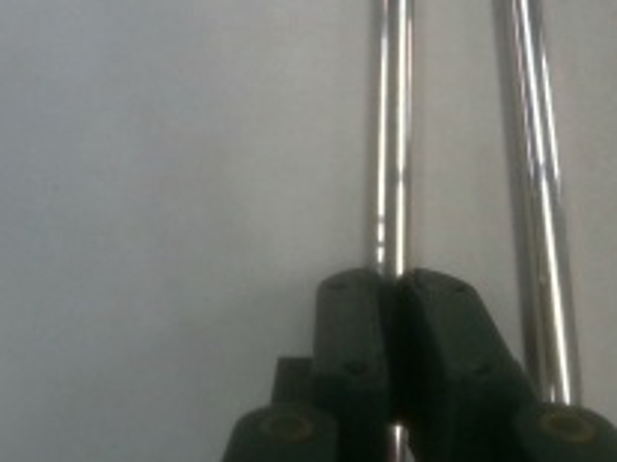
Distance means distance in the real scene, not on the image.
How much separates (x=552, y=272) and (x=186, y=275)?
63mm

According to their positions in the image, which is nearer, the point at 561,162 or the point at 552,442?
the point at 552,442

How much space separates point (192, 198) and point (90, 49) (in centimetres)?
2.9

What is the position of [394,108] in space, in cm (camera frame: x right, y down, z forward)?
(1.5, -2.0, 10.9)

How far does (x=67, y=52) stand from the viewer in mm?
110

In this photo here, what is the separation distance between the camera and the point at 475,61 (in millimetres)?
109

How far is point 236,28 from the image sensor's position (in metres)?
0.109

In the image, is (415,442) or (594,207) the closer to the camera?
(415,442)

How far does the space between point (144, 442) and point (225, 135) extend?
54 millimetres

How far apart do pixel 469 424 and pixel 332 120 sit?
0.058 metres

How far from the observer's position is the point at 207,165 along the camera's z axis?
0.360ft

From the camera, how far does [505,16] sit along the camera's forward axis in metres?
0.109

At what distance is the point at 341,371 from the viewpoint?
7.2 cm

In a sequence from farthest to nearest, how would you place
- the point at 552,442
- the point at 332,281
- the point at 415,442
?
the point at 332,281 > the point at 415,442 > the point at 552,442

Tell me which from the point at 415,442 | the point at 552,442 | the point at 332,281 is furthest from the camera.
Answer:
the point at 332,281

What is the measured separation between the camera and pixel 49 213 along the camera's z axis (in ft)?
0.361

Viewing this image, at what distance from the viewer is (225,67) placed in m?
0.109

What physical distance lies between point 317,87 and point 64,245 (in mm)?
50

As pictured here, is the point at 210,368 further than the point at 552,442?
Yes

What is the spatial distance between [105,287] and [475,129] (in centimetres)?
6.8

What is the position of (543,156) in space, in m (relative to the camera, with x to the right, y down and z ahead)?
(0.040, -0.013, 0.109)

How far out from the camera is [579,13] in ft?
0.358

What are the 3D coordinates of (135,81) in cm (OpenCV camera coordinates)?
(-2.8, -2.4, 11.0)
